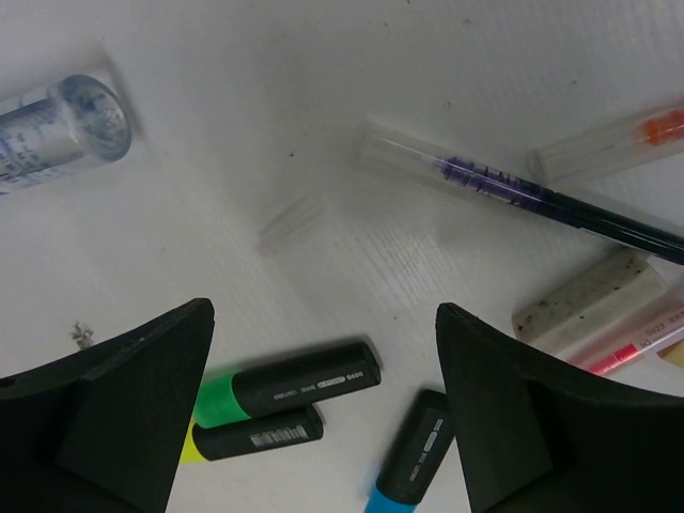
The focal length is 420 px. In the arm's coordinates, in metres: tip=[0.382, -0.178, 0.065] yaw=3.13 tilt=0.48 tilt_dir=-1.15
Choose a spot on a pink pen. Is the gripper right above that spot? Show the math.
Pink pen: at (664, 331)
Spot straight below the gripper: (343, 266)
Offset right in the picture ≈ 0.127 m
Offset up in the picture ≈ -0.013 m
Picture right, in the arm's axes = (cos(yaw), sin(yaw)) = (cos(3.13), sin(3.13)) = (-1.000, 0.012)
Picture up, in the arm's axes = (-sin(yaw), cos(yaw)) = (-0.012, -1.000)
Move = offset right * picture right + offset up * picture up = 0.127 * (-1.000, 0.012) + (-0.013) * (-0.012, -1.000) = (-0.127, 0.015) m
Goal = tip + move = (0.382, -0.178) + (-0.127, 0.015) = (0.255, -0.163) m
Distance to move = sqrt((-0.127)^2 + 0.015^2) = 0.128 m
Lined up (within 0.02 m)? 0.128 >= 0.02, so no
